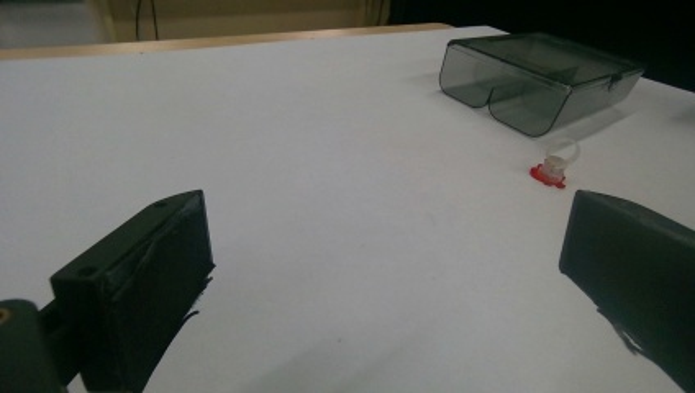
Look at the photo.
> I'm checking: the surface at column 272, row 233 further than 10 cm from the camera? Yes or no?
yes
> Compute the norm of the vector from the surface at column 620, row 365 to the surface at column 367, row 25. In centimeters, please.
about 195.4 cm
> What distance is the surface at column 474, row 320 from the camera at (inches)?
about 6.1 in
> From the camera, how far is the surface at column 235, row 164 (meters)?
about 0.221 m
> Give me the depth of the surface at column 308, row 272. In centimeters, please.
about 16.4 cm
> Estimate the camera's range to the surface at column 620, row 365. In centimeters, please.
about 14.6 cm
